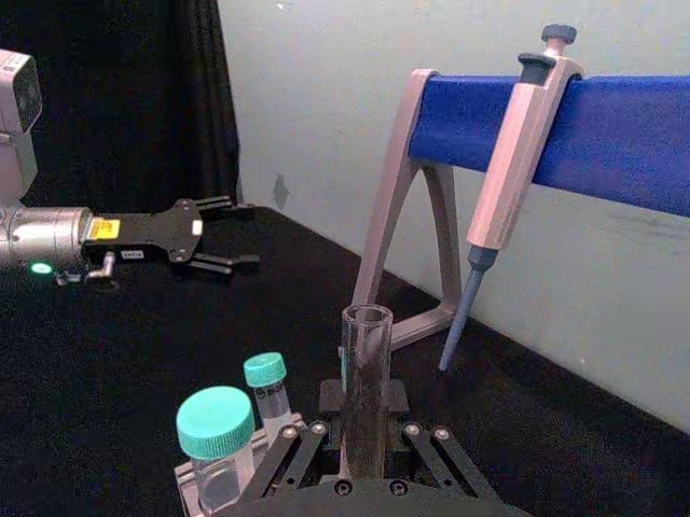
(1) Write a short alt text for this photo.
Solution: Robot gripper holding a clear tube near a pipette stand and teal-capped containers.
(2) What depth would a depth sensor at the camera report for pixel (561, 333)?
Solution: 41.9 centimeters.
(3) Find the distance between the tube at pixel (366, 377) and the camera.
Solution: 13.6 centimeters.
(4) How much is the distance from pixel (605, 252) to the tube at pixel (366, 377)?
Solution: 32.4 centimeters.
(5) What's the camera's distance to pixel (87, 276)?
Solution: 35.5 centimeters.
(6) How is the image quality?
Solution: The picture is somewhat grainy and soft, but the main objects are easy to make out.
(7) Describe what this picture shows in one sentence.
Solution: A gripper holds a clear tube above a black surface, with two teal-capped containers beside it, a pipette hanging on a blue and grey stand, and another robot arm on the left.
